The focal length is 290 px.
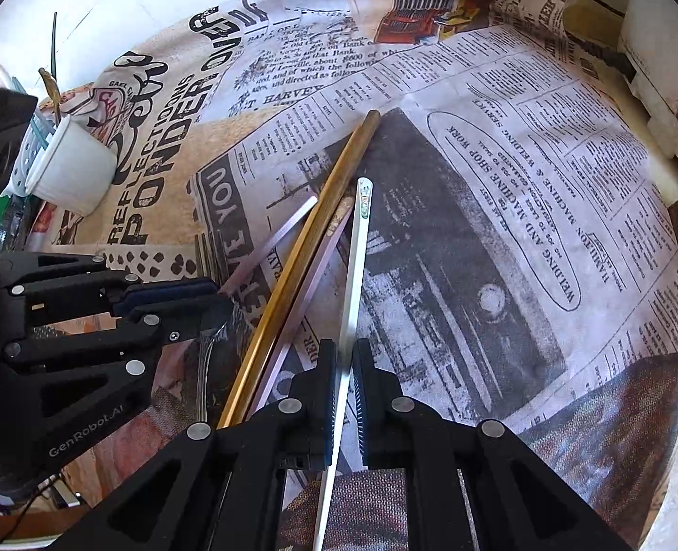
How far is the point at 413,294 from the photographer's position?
12.7cm

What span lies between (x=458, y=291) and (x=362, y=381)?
2.43 inches

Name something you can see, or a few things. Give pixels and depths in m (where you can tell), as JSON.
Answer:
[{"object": "white cup", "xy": [73, 168]}, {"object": "white handle", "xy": [355, 258], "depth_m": 0.134}, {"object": "gold handle", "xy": [300, 258], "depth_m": 0.141}, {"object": "perforated holder", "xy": [22, 155]}]

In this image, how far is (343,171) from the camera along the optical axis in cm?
14.5

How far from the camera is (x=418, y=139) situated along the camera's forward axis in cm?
14.6

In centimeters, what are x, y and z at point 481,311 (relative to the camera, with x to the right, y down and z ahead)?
(6.3, 1.6, 11.7)

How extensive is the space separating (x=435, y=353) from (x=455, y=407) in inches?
1.04

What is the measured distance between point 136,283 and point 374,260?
0.381ft

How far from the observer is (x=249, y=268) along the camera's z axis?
0.150 metres

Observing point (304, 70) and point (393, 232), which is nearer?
point (393, 232)

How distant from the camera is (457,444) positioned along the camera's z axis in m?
0.064

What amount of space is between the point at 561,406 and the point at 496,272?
0.241ft

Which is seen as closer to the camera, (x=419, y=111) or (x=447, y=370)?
(x=447, y=370)

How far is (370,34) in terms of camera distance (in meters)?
0.186

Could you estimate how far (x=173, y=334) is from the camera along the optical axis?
0.109m

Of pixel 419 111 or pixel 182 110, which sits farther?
pixel 182 110

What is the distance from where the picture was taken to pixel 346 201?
0.142 meters

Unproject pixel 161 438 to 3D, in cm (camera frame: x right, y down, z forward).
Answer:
(-11.6, 10.7, 14.2)
